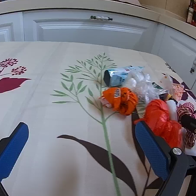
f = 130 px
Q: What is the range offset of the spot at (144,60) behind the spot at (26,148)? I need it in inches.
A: 10.8
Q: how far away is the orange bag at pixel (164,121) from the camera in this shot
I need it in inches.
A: 6.2
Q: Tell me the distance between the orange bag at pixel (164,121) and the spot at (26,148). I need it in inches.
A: 7.0
